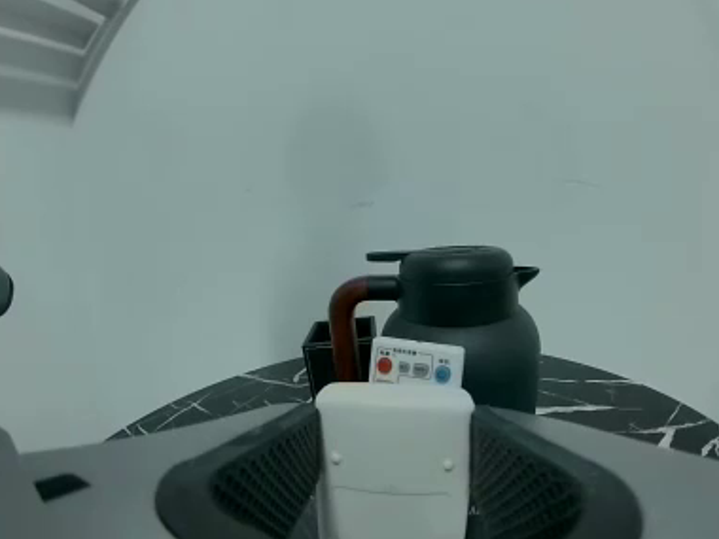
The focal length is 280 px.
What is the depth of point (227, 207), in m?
0.627
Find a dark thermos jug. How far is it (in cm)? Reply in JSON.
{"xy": [456, 294], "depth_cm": 19.1}
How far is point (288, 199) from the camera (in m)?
0.596
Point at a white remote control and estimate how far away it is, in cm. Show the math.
Position in the image: (396, 362)
Opposite edges: (371, 359), (463, 366)
Span in the image = sqrt((463 - 371)^2 + (366 - 359)^2) = 92 px
Real span ≈ 5.0 cm
Distance from the camera = focal length * real span / span in the image = 280 * 5.0 / 92 = 15.2 cm
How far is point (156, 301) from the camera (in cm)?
72.7
